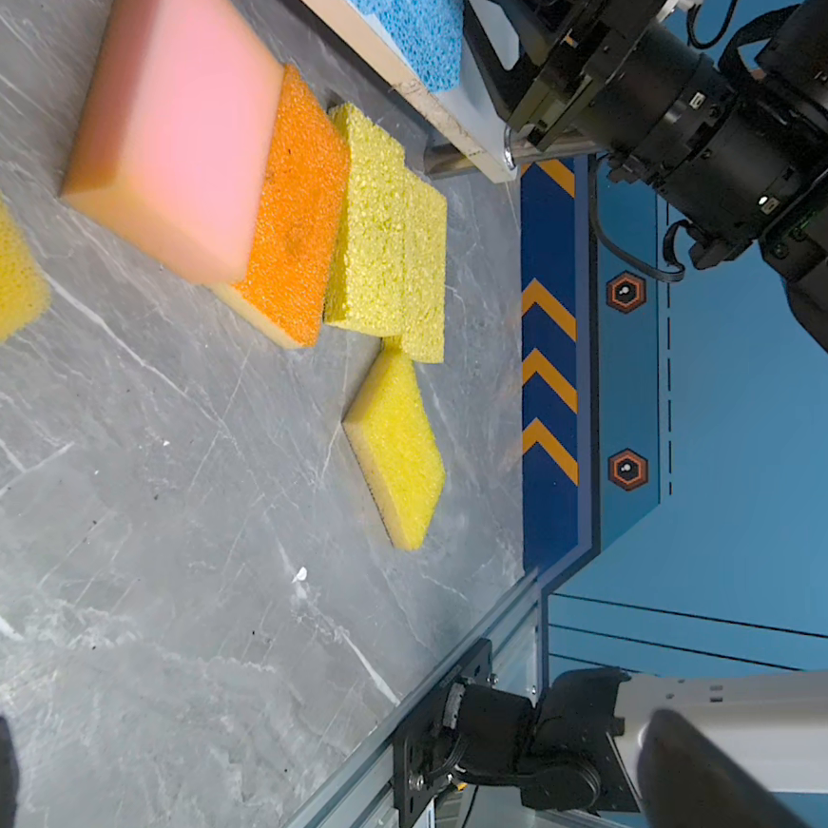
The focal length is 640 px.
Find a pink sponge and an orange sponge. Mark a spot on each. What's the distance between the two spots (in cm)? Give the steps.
Pink sponge: at (173, 141), depth ≈ 23.4 cm
Orange sponge: at (280, 291), depth ≈ 30.8 cm
Difference in the image plane ≈ 5.3 cm
Depth difference = 30.8 - 23.4 = 7.4 cm
Total distance = √(difference in the image plane² + depth difference²) = √(5.3² + 7.4²) = 9.1 cm
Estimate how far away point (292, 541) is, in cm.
35.2
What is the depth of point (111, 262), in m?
0.249
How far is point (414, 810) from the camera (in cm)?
47.3
